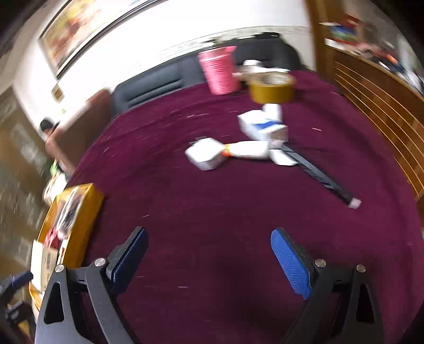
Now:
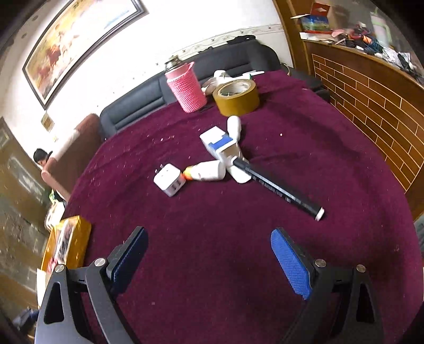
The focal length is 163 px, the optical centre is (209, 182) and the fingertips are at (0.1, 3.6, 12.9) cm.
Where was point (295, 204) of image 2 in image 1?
[333, 191]
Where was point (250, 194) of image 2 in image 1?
[291, 177]
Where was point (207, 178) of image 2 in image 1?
[252, 156]
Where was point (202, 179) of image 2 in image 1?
[243, 156]
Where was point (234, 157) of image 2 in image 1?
[282, 140]
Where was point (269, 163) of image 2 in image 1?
[308, 153]
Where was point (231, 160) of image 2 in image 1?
[278, 142]
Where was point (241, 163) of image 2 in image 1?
[288, 147]
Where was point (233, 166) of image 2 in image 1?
[277, 149]
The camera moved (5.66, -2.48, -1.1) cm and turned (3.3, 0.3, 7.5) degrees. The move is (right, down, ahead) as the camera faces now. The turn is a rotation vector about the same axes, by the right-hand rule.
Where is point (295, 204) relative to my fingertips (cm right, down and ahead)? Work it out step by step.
Match in image 1: (333, 191)
Lens distortion: too large to triangulate
Depth by eye: about 17.0 cm
Right of the camera: about 10.0 cm
Down from the camera: about 2.5 cm
Offset = (right, down, depth) - fingertips = (10.0, 2.5, 17.0) - (0.1, 3.6, 12.9) = (9.9, -1.1, 4.1) cm
Is that point where the fingertips would close? no
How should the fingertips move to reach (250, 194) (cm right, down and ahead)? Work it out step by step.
Match in image 1: (291, 177)
Lens distortion: too large to triangulate
Depth by eye: about 21.4 cm
Right of the camera = (x - centre x) * depth / focal length = (250 - 209) * 21.4 / 163 = 5.4 cm
Down from the camera = (y - centre y) * depth / focal length = (194 - 182) * 21.4 / 163 = 1.6 cm
Offset = (right, down, depth) - fingertips = (5.4, 1.6, 21.4) - (0.1, 3.6, 12.9) = (5.3, -2.0, 8.5) cm
Is that point where the fingertips would close? no
